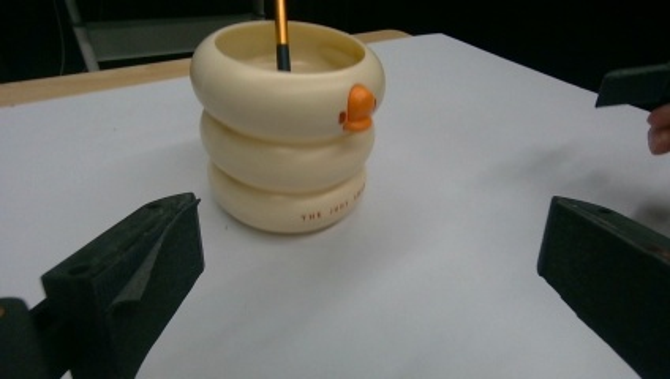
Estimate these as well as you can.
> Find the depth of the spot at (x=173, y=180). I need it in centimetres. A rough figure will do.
Roughly 23cm.
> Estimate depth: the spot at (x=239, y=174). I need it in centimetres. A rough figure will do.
Roughly 18cm.
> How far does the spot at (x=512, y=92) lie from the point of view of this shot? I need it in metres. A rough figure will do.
Roughly 0.43m.
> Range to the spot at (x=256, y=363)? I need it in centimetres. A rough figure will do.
Roughly 15cm.
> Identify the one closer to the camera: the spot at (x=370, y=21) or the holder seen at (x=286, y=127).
The holder seen at (x=286, y=127).
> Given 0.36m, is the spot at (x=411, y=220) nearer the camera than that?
Yep.
